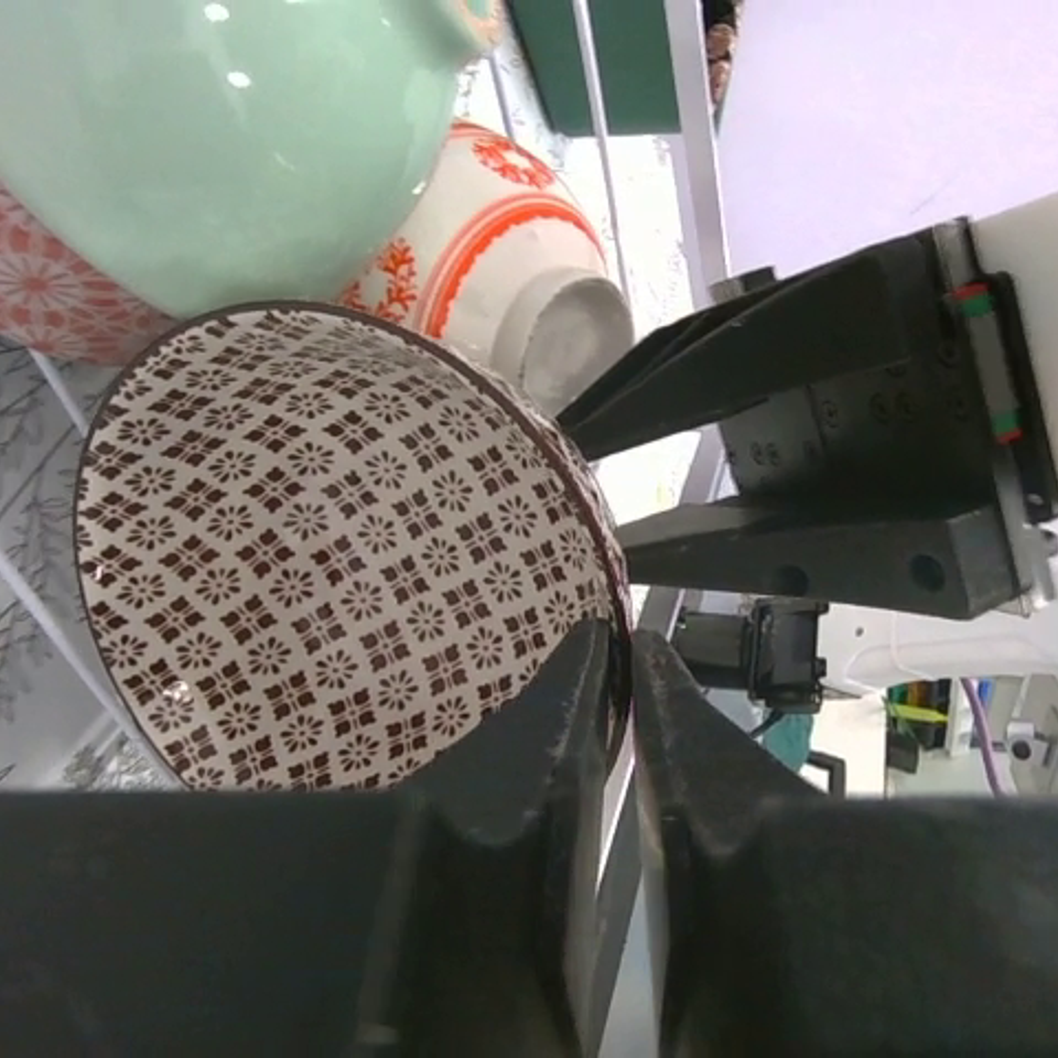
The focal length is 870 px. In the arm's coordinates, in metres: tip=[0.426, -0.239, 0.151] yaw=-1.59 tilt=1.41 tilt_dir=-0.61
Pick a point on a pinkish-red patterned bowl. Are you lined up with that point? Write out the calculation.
Pinkish-red patterned bowl: pixel (342, 541)
Spot straight below the gripper: (174, 633)
Error right in the picture ≈ 0.017 m
Error up in the picture ≈ 0.019 m
Picture right, in the arm's axes = (cos(yaw), sin(yaw)) = (cos(-1.59), sin(-1.59)) = (-0.019, -1.000)
Picture up, in the arm's axes = (-sin(yaw), cos(yaw)) = (1.000, -0.019)
Move = error right * picture right + error up * picture up = 0.017 * (-0.019, -1.000) + 0.019 * (1.000, -0.019) = (0.019, -0.017) m
New position = tip + move = (0.426, -0.239) + (0.019, -0.017) = (0.445, -0.256) m
Distance to move = sqrt(0.019^2 + (-0.017)^2) = 0.025 m
Lined up (within 0.02 m)? 0.025 >= 0.02, so no
